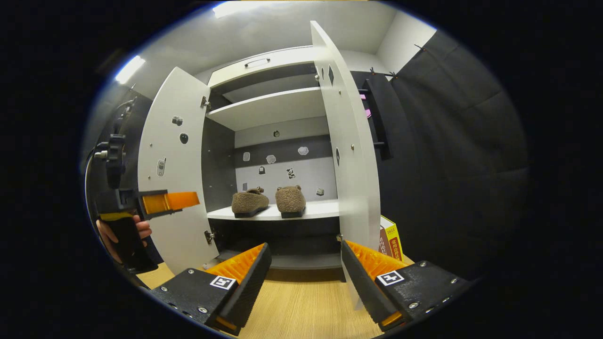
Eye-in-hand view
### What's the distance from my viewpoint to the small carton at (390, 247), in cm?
Looks like 38.6 cm.

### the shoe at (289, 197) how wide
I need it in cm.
It measures about 7.2 cm.

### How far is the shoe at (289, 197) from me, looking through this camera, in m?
Roughly 0.365 m.

